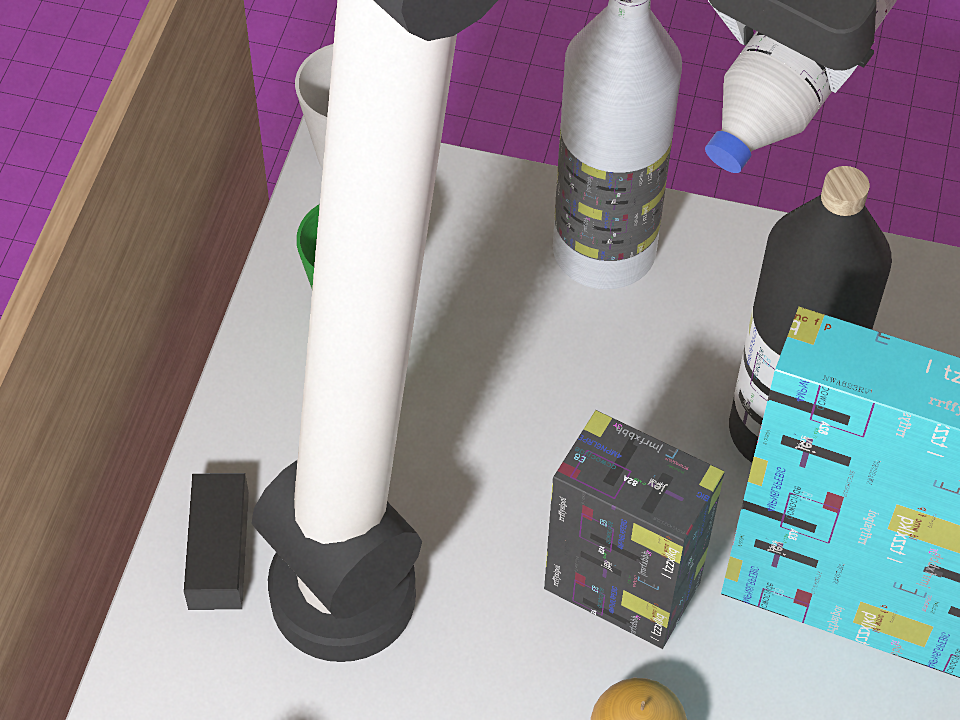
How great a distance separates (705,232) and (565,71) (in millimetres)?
264

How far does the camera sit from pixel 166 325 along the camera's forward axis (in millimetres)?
1669

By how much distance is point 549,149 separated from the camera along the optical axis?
2.78 m

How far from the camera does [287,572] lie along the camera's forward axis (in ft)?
4.88

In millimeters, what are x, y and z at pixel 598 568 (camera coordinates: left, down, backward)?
(-85, 150, -1449)

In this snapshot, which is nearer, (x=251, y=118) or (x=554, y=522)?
(x=554, y=522)

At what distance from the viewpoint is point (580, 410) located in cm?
161.0

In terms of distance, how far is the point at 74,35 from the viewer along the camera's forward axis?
2885 mm

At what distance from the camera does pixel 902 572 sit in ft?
4.58

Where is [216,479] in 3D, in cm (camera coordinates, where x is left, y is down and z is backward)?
(20.1, 9.1, -153.4)

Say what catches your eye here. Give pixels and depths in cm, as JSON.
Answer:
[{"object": "block", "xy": [216, 541], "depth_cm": 150.5}]

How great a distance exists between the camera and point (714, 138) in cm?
140.1

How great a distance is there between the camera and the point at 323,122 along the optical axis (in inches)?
65.25

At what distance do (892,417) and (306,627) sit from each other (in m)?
0.47

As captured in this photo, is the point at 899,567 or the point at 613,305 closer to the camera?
the point at 899,567

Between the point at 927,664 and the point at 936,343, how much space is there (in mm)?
292

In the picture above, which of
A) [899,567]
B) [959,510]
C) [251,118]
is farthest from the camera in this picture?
[251,118]

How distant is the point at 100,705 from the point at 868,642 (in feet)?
1.86
